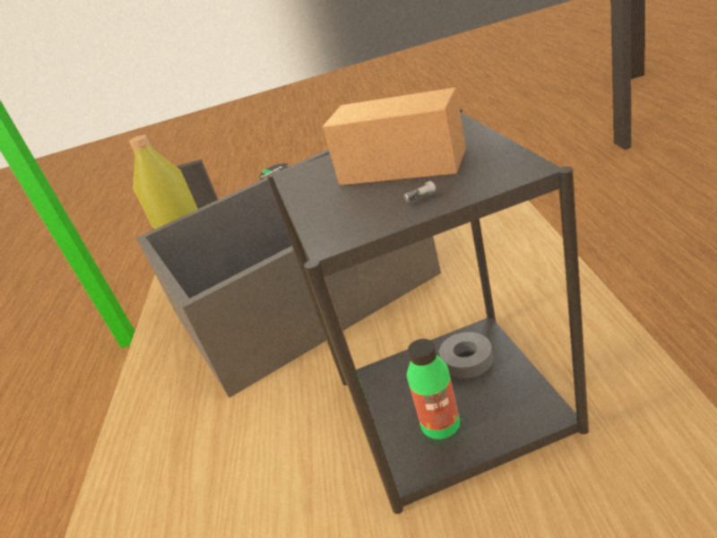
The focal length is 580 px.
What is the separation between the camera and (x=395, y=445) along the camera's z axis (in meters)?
0.691

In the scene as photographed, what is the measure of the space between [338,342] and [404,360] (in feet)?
1.055

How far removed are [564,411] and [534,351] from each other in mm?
124

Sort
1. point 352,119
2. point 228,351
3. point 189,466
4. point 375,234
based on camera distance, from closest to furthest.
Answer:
point 375,234, point 352,119, point 189,466, point 228,351

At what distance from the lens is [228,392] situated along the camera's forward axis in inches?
33.74

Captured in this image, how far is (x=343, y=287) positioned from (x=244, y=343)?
172mm

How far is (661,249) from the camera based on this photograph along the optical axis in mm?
2002

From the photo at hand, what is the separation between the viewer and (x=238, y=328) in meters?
0.827

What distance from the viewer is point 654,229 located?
2105mm

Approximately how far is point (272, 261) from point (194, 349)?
0.275m

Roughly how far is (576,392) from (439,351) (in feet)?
0.656

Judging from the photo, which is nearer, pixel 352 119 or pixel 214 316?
pixel 352 119

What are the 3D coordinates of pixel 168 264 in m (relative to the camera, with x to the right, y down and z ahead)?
(-0.339, -0.009, 1.041)

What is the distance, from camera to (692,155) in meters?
2.474

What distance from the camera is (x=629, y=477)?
1.971 feet

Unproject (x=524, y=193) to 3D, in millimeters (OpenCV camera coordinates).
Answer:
(140, -64, 493)

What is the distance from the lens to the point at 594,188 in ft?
8.036

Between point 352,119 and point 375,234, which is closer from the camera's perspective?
point 375,234

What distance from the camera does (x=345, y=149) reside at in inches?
21.94

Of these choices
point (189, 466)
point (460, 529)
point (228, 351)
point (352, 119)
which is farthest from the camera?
point (228, 351)

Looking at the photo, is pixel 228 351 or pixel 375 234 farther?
pixel 228 351

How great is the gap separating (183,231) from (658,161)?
7.222ft

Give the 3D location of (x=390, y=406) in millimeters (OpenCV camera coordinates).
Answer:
(41, 175, 744)
